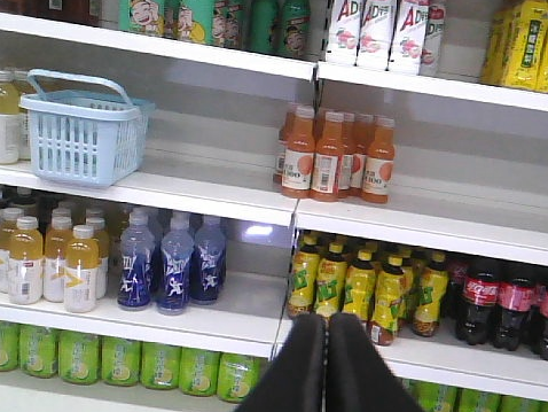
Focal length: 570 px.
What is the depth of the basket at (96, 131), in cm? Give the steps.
Real size ≈ 22.9 cm
Endpoints: (29, 121), (143, 139)
Apparent size = √((143 - 29)² + (139 - 121)²) = 115 px
Distance from the camera = focal length · real size / apparent size = 570 · 22.9 / 115 = 113.5 cm
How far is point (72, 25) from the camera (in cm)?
104.7
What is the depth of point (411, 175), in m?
1.46
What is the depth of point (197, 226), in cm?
132.3
